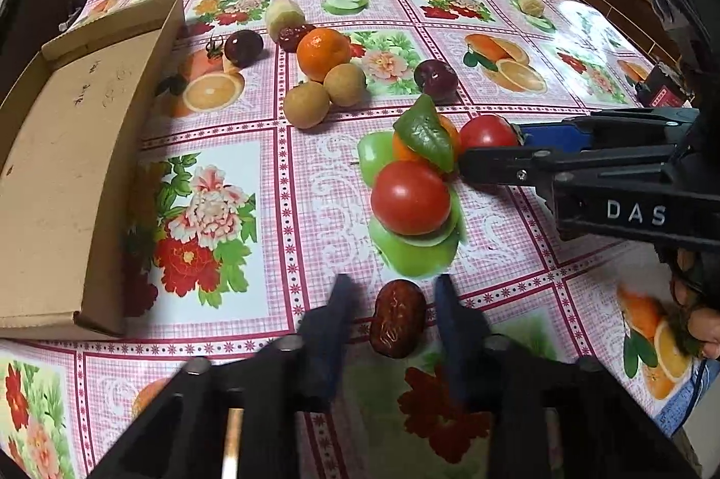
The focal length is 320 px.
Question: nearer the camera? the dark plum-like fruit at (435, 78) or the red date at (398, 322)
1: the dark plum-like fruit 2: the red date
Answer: 2

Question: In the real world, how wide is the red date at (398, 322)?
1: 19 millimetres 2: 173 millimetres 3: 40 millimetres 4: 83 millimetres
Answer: 1

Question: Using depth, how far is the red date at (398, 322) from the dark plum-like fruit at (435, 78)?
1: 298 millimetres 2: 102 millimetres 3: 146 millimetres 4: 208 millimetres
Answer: 3

